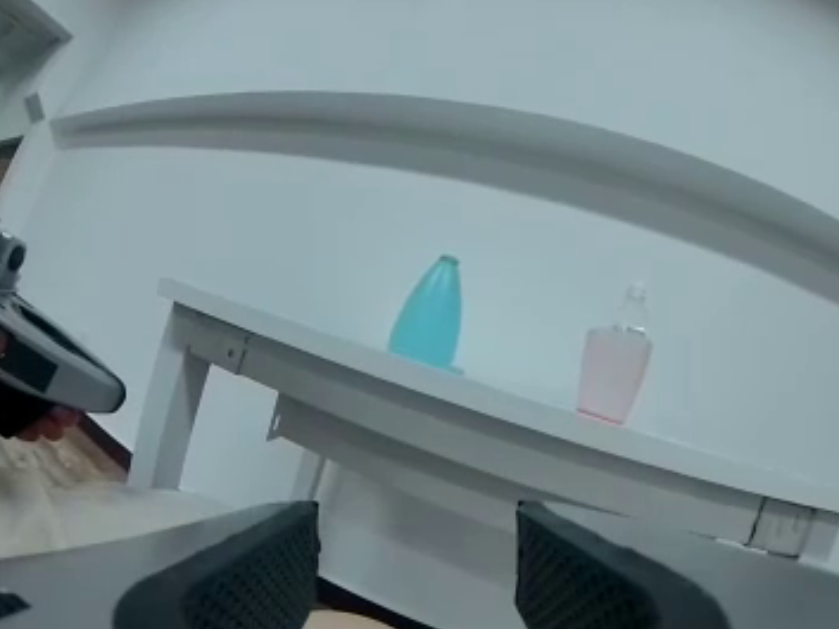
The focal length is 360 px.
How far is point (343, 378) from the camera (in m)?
0.338
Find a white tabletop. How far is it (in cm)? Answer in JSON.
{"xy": [303, 342], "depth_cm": 32.2}
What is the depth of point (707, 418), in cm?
76.8
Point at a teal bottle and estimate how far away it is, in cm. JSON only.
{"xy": [431, 312], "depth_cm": 41.7}
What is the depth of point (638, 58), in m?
0.813
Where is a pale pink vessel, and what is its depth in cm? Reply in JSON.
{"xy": [619, 366], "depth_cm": 36.3}
